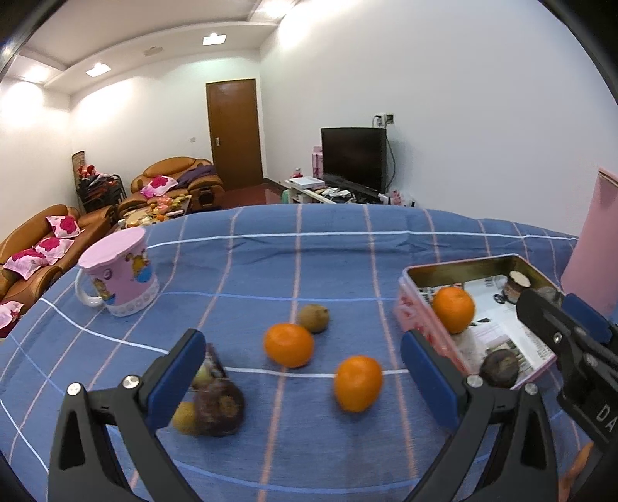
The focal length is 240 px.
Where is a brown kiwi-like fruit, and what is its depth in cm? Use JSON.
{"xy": [314, 317], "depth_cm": 20.1}
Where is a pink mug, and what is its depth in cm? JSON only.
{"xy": [120, 278], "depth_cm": 20.9}
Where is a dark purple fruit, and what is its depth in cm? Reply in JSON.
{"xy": [218, 409], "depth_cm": 12.1}
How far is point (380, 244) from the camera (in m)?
0.278
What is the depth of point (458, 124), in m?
0.890
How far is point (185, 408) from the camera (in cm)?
11.7
